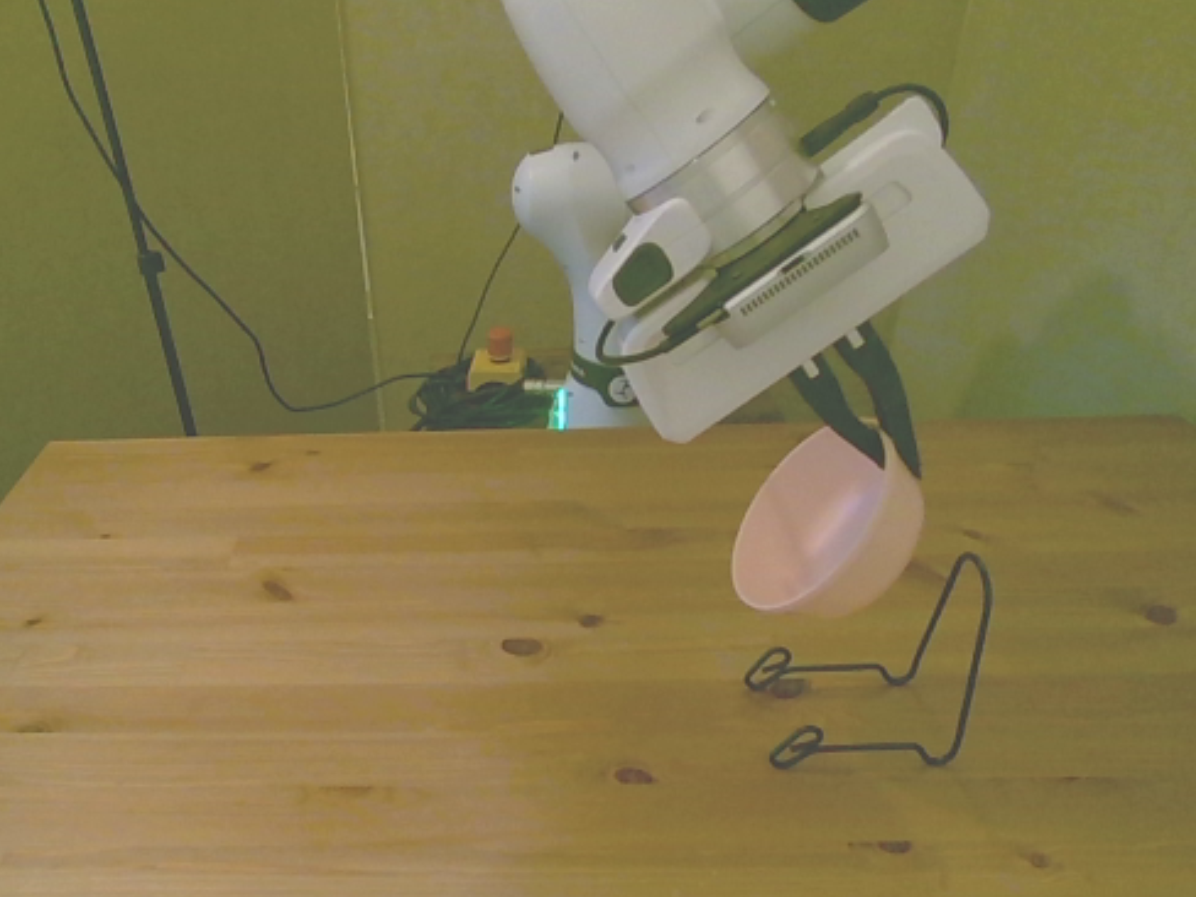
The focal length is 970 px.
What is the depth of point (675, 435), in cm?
53.3
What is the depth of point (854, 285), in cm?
49.8
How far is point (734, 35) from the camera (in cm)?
50.0
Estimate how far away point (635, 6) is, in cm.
43.6
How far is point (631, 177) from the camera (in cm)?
48.0
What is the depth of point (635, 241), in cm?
49.1
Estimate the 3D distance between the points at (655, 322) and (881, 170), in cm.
13.0
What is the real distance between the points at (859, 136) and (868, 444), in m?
0.16
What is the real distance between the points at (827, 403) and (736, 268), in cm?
9.5
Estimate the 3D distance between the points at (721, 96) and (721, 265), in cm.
8.2
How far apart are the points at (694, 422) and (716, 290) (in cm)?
7.2
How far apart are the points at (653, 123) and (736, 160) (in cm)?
4.3
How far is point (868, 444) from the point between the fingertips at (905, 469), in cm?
3.4
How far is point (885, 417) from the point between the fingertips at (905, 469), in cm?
4.0
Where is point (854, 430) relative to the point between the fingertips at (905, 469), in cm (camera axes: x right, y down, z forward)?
-3.6, -2.1, -1.8
